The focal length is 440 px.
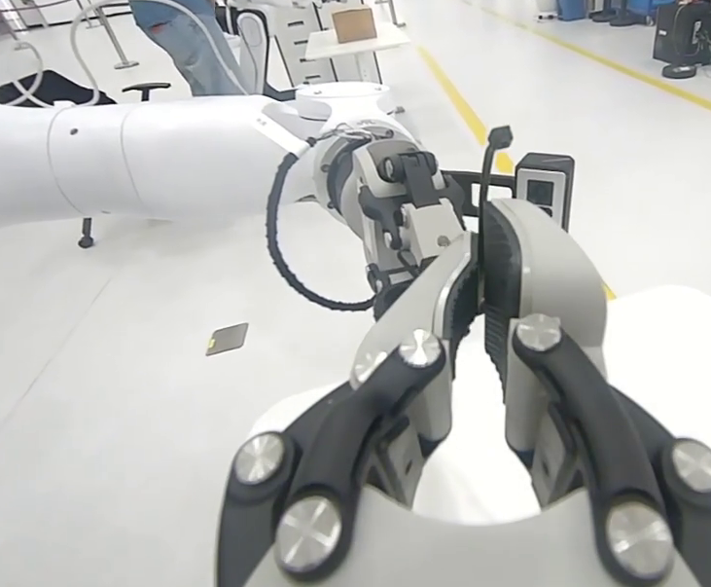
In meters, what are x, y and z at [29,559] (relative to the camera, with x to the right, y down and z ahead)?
(-0.738, 0.617, 1.418)

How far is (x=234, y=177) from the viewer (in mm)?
317

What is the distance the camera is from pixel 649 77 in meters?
2.69

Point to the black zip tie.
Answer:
(489, 169)

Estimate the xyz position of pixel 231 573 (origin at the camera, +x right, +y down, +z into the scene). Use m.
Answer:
(-0.014, 0.036, 0.070)

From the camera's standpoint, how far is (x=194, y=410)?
5.316ft

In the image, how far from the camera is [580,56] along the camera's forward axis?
3347 mm

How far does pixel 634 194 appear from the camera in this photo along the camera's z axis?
5.738 ft

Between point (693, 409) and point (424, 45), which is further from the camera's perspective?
point (424, 45)

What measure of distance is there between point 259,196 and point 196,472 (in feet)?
4.24

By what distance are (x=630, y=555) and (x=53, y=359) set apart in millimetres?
2229

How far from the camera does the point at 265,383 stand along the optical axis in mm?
1609

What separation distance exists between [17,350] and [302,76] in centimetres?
234.8

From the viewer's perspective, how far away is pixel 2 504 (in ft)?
5.16

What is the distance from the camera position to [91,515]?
1.46 metres

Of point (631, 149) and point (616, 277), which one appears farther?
point (631, 149)

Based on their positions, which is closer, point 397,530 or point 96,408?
point 397,530

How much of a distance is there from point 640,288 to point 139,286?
2096mm
